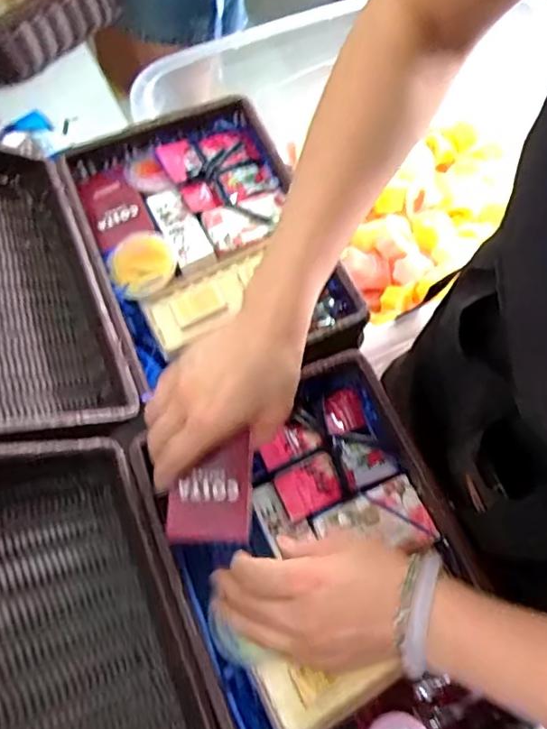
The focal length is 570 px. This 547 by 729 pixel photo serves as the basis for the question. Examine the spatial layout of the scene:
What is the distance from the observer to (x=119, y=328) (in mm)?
497

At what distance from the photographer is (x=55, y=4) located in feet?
2.223

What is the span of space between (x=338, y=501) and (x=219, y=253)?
0.254 metres

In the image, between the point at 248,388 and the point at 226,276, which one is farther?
the point at 226,276

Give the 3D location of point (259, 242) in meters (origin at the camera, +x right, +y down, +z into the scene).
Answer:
(-0.013, -0.121, 0.549)

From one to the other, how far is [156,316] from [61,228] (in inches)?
5.50

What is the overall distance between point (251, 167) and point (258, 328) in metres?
0.309

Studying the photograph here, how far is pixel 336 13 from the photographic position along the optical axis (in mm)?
786

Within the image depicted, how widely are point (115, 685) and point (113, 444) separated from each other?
0.529 feet

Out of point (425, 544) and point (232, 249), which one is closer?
point (425, 544)

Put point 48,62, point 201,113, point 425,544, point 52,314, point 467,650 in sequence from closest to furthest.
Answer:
point 467,650 → point 425,544 → point 52,314 → point 201,113 → point 48,62

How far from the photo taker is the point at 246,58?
779 millimetres

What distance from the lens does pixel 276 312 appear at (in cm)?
34.8

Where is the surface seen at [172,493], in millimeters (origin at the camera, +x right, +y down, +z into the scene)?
(-69, 88, 406)

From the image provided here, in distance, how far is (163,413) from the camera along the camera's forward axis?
0.390 m

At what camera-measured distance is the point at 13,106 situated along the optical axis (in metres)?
0.730

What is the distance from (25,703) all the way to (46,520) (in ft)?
0.380

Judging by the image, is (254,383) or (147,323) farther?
(147,323)

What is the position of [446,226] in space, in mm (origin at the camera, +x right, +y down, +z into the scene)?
(269, -216, 851)

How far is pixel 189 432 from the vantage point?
366 mm

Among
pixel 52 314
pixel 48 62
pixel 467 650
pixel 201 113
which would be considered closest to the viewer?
pixel 467 650

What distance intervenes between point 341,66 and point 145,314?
302 millimetres

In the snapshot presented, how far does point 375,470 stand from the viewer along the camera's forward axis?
0.497 metres
